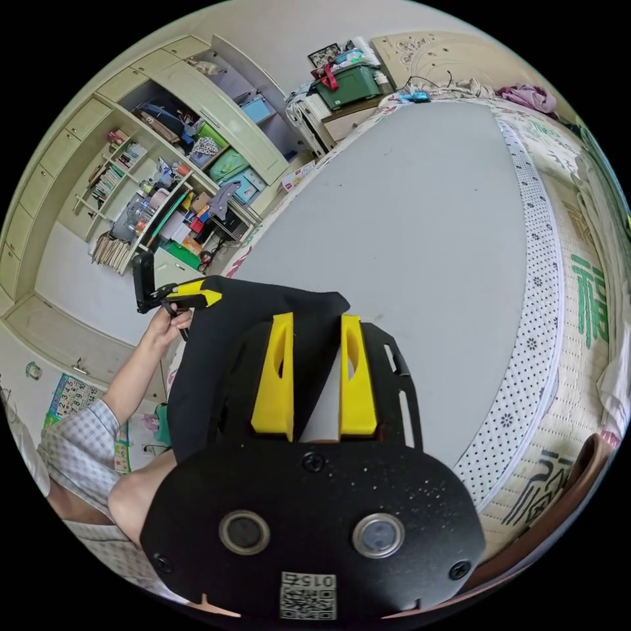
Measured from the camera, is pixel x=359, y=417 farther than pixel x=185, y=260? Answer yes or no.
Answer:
No
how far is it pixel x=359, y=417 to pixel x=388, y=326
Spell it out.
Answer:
Eleven centimetres
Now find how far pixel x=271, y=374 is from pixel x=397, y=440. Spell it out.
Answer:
Six centimetres
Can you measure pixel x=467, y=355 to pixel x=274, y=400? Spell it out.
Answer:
Fourteen centimetres
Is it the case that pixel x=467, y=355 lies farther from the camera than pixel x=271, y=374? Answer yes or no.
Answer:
Yes
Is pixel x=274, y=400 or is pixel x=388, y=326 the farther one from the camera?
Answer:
Pixel x=388, y=326
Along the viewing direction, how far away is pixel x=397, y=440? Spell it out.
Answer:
Five centimetres
